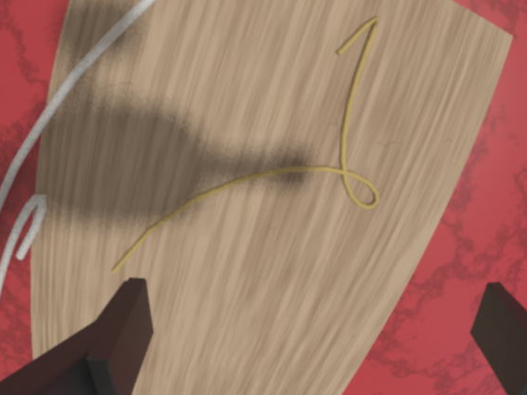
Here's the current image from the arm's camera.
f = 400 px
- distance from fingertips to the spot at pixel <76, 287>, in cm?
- Approximately 22.1cm
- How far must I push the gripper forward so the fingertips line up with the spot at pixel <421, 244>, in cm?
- Approximately 14.2cm
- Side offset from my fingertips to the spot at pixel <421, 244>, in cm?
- 9.1cm to the right
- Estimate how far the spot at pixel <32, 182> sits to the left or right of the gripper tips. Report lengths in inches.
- 6.8in to the left
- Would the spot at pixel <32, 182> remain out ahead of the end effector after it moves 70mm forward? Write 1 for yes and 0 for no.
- 1
